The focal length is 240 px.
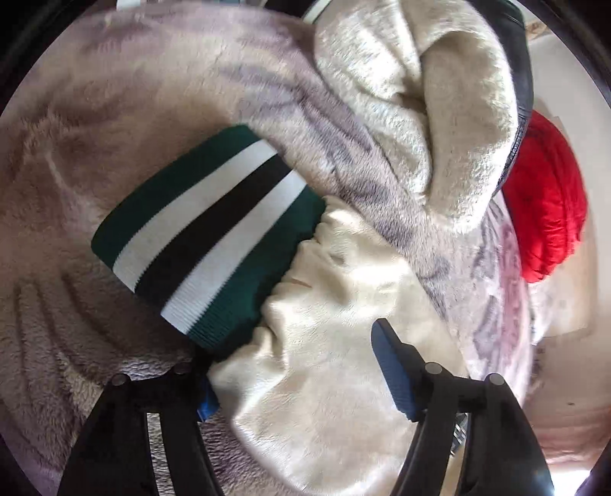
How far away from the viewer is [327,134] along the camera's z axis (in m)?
0.193

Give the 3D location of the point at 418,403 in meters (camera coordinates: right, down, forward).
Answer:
(0.036, 0.045, 0.058)

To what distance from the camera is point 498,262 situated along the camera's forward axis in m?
0.359

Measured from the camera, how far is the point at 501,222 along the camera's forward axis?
451 mm

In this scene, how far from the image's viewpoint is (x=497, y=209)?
1.483 ft

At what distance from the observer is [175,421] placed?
0.044 metres

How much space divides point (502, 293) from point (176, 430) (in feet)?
1.744

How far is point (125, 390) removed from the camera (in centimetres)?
4.8

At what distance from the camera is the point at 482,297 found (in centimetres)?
27.8

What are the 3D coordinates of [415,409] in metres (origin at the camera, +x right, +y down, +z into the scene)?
(0.035, 0.048, 0.058)

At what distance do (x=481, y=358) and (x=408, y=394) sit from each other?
31.4 cm

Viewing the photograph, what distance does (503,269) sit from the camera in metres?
0.378

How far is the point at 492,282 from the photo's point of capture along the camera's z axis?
1.040 ft

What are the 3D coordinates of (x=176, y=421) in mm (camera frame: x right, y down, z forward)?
(-34, 42, 44)
